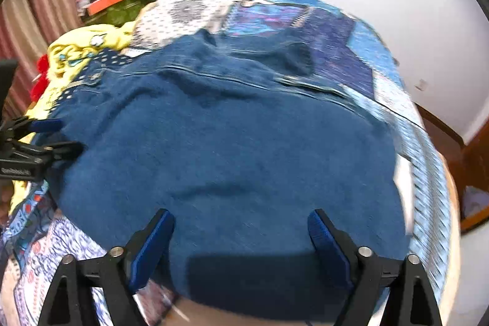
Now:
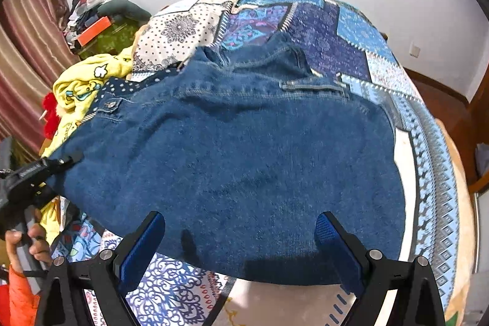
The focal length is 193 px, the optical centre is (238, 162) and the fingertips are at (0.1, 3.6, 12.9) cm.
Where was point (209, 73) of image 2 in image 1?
[199, 50]
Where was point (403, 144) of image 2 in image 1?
[403, 171]
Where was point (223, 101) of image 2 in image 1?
[206, 83]
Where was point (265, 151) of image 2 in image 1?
[250, 150]
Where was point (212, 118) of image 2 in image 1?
[190, 101]
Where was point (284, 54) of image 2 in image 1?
[289, 48]
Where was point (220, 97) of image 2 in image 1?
[204, 78]
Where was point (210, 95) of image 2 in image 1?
[192, 73]
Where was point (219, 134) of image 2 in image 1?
[196, 121]
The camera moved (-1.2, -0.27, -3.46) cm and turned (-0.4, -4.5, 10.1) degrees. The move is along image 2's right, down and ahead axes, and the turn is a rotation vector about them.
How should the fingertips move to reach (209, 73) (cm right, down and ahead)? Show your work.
Same point in image 1: (199, 50)
Lens distortion: too large to triangulate
Depth ~ 22.7 cm
Right of the camera ~ -3.8 cm
Down from the camera ~ -11.5 cm
From the fingertips = (right, down, depth) - fingertips = (-3.8, -11.5, 22.7) - (0.1, 3.6, 12.9) = (-3.9, -15.1, 9.8) cm
Between the fingers? no
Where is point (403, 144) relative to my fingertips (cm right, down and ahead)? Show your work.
Same point in image 1: (403, 171)
Lens distortion: too large to triangulate
Depth ~ 19.7 cm
Right of the camera ~ 23.3 cm
Down from the camera ~ -2.5 cm
From the fingertips = (right, down, depth) - fingertips = (23.3, -2.5, 19.7) - (0.1, 3.6, 12.9) = (23.2, -6.1, 6.8) cm
Between the fingers? no
